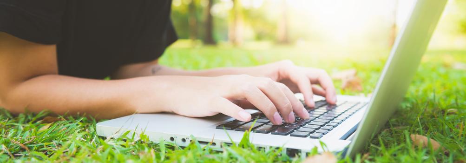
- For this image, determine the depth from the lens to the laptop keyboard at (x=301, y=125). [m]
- 0.830 metres
